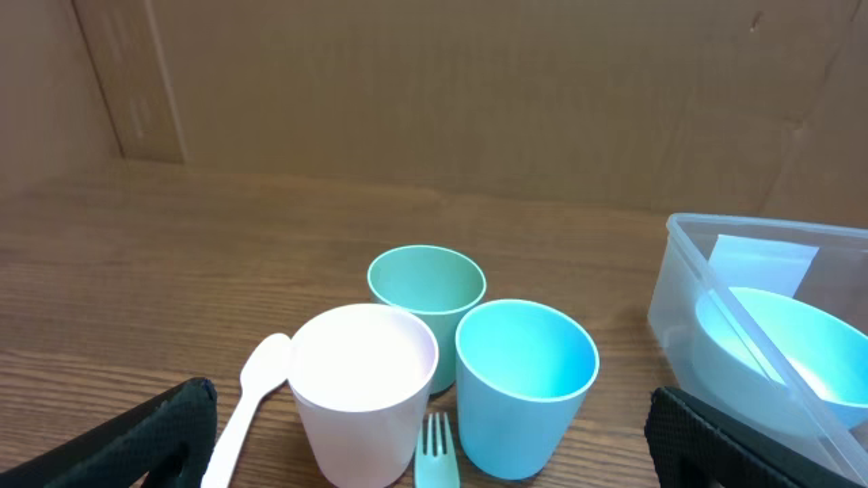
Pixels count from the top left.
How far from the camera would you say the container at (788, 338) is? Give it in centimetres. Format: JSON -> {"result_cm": 33.7}
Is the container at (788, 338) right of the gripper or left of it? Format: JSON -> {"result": "right"}
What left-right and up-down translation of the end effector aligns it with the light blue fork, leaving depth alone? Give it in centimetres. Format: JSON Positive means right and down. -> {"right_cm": 0.1, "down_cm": 15.6}
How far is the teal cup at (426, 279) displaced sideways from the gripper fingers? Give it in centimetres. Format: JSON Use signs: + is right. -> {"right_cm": -0.6}
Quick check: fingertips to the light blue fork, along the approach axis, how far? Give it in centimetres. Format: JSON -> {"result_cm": 10.1}
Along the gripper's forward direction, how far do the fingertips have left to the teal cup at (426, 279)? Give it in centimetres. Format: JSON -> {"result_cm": 20.8}
